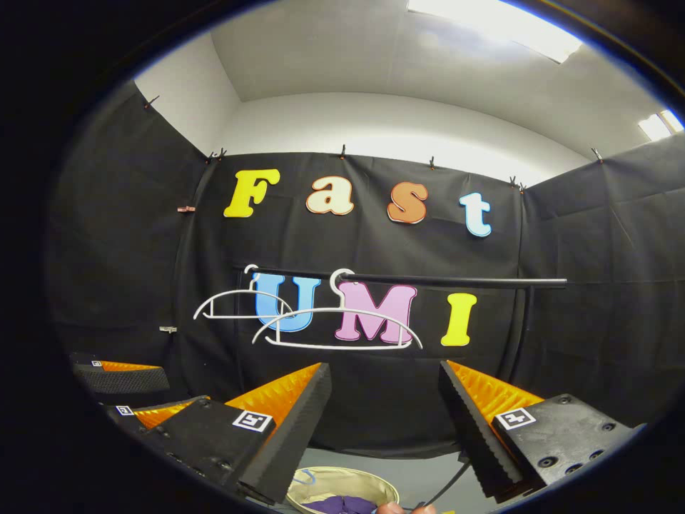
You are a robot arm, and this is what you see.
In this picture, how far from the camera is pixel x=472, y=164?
Roughly 39.5 in
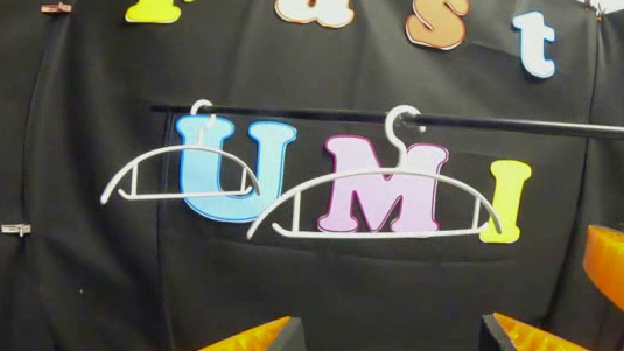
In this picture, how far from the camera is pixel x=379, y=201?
Roughly 40.1 in
